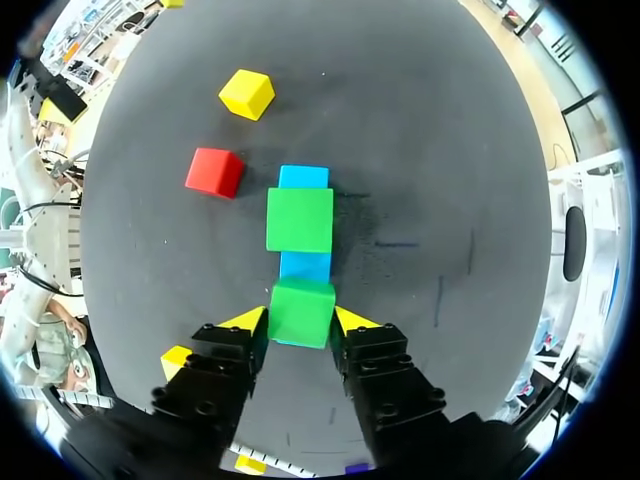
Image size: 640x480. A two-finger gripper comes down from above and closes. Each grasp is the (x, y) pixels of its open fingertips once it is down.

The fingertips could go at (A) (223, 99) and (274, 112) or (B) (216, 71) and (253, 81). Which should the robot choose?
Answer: A

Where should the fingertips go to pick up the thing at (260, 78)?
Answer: [[213, 100], [288, 112]]

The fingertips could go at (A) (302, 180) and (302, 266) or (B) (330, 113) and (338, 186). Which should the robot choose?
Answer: A

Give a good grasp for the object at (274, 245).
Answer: [[262, 222], [349, 223]]

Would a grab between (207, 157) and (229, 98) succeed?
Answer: No

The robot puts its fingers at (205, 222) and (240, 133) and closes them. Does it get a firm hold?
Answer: Yes

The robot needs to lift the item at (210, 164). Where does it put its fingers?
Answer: [[210, 213], [230, 141]]

